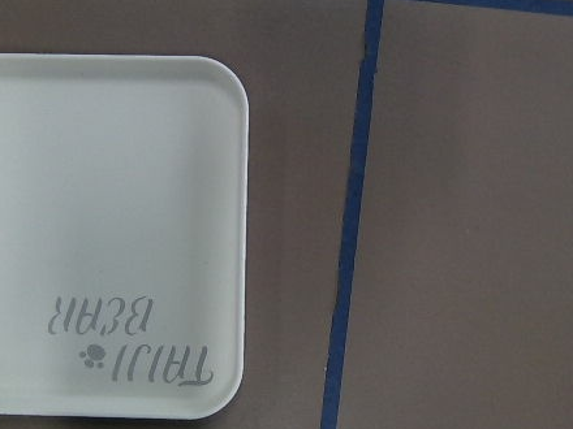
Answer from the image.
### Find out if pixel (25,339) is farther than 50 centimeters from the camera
No.

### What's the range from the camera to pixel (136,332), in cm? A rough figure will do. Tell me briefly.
The range from the camera to pixel (136,332) is 37 centimeters.

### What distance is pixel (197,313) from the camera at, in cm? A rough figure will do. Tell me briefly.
In camera coordinates, pixel (197,313) has a depth of 37 centimeters.

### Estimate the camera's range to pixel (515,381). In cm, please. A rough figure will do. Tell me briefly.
Pixel (515,381) lies at roughly 38 centimeters from the camera.

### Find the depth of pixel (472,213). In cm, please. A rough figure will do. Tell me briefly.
In this image, the depth of pixel (472,213) is roughly 38 centimeters.

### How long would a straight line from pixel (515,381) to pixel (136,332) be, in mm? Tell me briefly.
The estimated distance from pixel (136,332) to pixel (515,381) is 240 millimeters.

